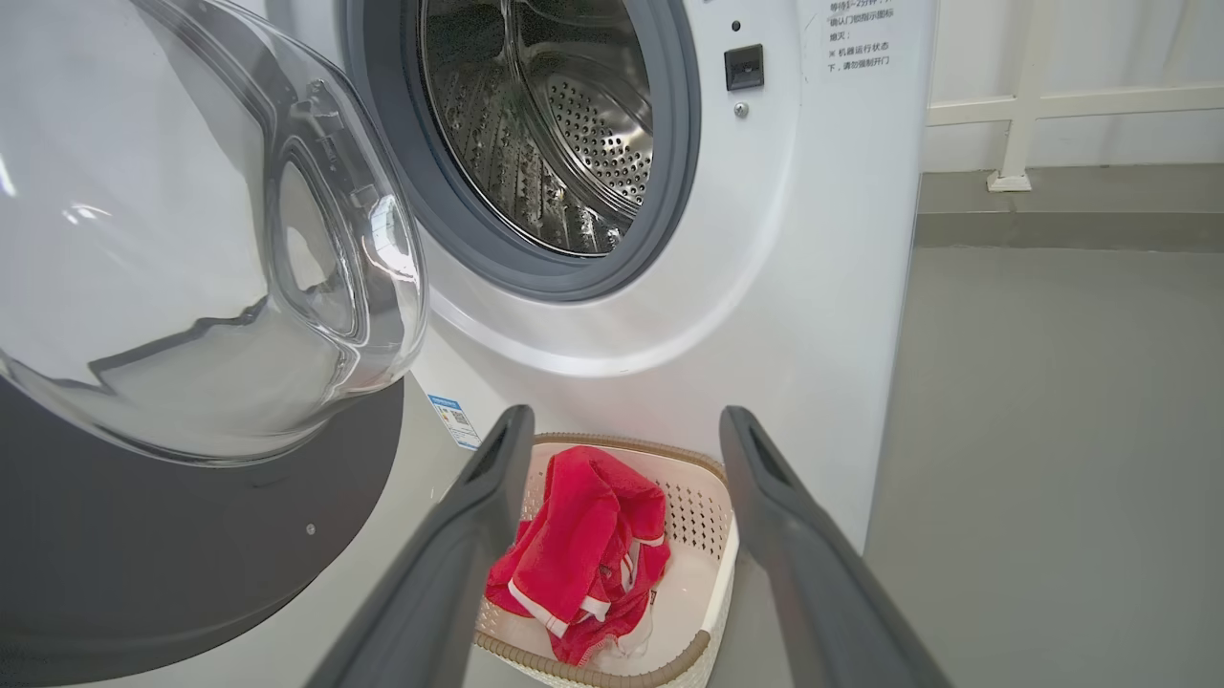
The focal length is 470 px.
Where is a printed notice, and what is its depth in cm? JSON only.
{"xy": [847, 58], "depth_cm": 24.4}
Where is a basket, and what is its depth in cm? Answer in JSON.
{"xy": [703, 538], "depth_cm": 53.6}
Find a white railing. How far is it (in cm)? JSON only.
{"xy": [1030, 106], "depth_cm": 90.0}
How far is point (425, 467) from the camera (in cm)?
82.2
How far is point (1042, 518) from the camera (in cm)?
49.7
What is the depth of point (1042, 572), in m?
0.455
